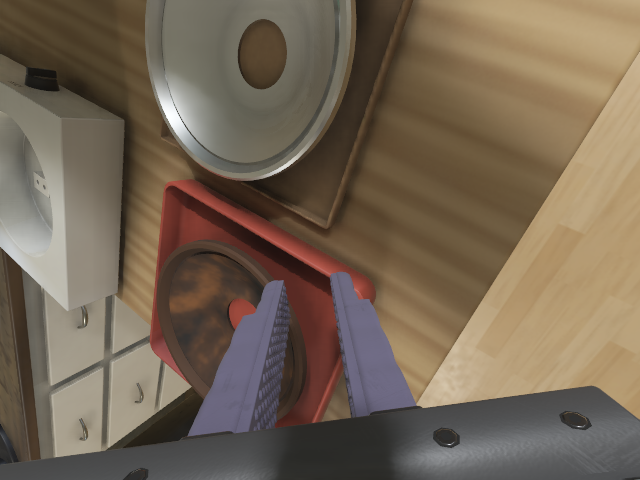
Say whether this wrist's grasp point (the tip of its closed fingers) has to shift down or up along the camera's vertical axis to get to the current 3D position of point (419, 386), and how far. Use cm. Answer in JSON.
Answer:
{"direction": "down", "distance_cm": 8.7}

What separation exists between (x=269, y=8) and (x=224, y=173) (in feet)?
0.420

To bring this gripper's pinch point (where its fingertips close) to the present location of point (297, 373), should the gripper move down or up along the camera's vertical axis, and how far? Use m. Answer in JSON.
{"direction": "down", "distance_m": 0.079}

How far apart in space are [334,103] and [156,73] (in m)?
0.174

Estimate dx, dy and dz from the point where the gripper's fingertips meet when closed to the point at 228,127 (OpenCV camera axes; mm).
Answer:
(-71, -128, 87)

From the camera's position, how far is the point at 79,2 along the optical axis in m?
0.382

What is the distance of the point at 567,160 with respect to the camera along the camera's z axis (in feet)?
0.650

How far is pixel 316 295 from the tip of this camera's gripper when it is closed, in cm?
10.5

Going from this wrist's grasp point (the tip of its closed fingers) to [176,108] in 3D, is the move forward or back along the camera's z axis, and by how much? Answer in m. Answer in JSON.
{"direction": "forward", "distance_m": 0.091}

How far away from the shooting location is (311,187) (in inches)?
11.19

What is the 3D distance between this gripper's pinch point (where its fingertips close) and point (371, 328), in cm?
7.9

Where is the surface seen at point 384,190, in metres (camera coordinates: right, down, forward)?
(0.048, -0.037, 0.257)

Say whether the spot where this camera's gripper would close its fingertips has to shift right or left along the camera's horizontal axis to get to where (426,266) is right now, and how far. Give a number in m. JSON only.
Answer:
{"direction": "right", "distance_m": 0.085}

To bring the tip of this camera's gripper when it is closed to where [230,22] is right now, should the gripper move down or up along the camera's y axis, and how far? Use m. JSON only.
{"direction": "up", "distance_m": 0.210}

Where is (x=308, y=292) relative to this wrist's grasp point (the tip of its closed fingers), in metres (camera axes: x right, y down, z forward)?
(-0.004, 0.015, 0.108)

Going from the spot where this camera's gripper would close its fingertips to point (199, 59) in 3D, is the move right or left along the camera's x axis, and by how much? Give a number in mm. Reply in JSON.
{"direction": "left", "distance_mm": 96}

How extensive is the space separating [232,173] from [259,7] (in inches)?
5.03

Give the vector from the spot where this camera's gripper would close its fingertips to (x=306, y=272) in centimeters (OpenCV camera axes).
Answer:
(-0.6, -0.4, 10.3)

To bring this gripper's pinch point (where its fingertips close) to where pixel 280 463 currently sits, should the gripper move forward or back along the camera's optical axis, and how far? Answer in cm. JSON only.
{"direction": "back", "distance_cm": 14.2}

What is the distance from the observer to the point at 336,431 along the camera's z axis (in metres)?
0.069
